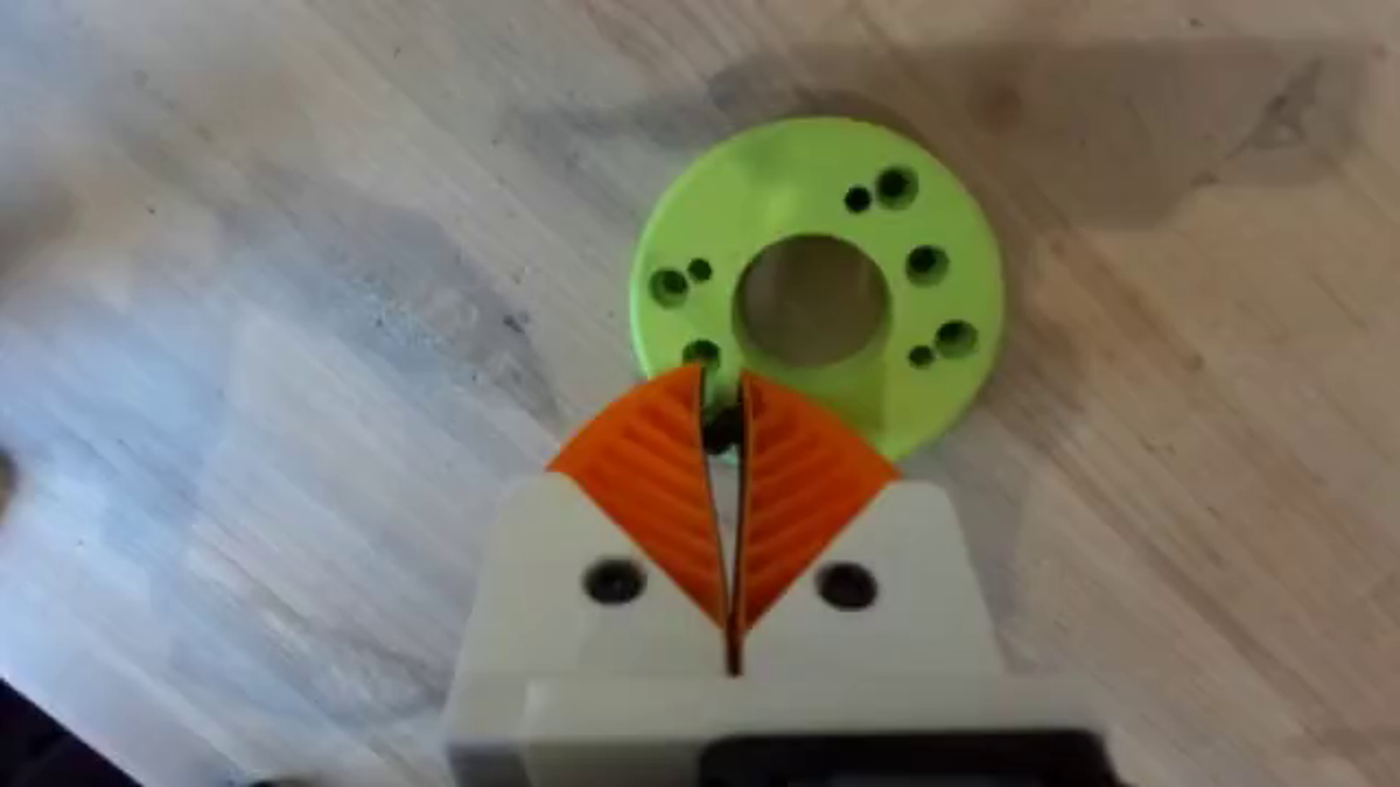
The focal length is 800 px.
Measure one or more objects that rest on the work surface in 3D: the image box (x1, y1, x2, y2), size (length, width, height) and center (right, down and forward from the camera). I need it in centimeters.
1. green ring disc: [630, 118, 1004, 459], [8.5, 6.6, 4.2], [3.2, -2.8, 18.8] cm

